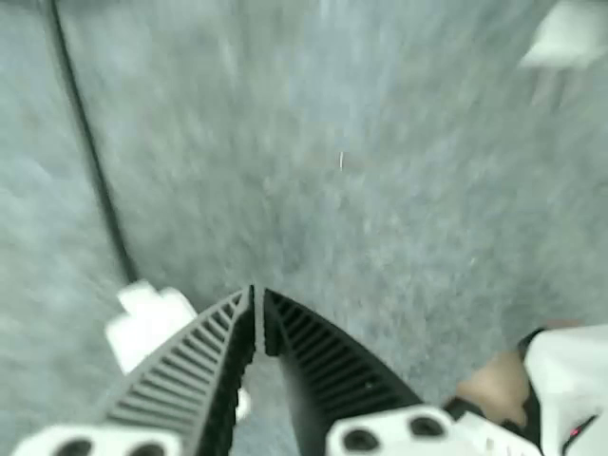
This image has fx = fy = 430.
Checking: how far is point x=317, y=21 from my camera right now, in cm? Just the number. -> 19.5
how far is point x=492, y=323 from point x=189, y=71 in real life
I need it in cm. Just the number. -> 17.6
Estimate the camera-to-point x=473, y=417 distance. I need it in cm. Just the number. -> 18.9
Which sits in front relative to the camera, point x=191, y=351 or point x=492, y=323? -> point x=191, y=351
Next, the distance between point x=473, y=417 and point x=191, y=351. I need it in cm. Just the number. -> 14.9
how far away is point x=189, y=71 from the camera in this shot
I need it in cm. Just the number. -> 17.8
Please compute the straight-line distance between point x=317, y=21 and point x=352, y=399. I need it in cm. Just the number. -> 17.1
